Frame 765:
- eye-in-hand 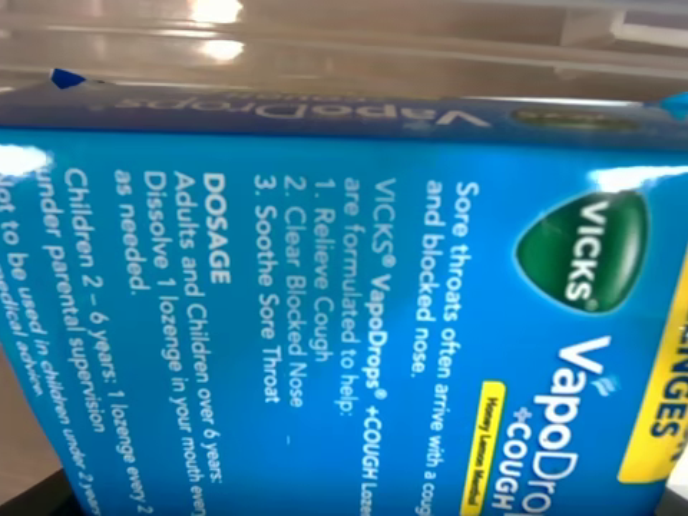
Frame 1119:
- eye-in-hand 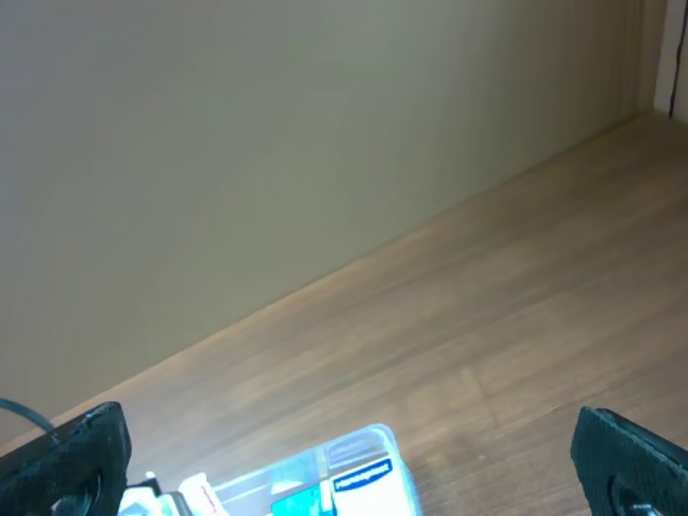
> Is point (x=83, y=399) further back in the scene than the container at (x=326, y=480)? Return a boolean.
true
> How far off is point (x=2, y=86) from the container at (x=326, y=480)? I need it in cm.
56 cm
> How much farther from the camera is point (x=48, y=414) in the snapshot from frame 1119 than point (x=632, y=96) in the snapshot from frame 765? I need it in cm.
75 cm
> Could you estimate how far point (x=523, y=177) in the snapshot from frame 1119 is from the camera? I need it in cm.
78 cm
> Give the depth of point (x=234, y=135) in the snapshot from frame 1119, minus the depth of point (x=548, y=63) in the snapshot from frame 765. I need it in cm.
49 cm
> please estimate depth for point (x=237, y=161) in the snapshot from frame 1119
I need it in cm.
64 cm
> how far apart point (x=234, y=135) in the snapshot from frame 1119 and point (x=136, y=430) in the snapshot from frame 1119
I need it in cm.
51 cm
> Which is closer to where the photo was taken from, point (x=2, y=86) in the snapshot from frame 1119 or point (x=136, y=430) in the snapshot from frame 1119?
point (x=2, y=86) in the snapshot from frame 1119
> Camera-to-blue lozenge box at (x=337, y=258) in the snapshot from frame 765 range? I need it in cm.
4 cm
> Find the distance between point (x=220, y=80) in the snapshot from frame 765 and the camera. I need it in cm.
15 cm
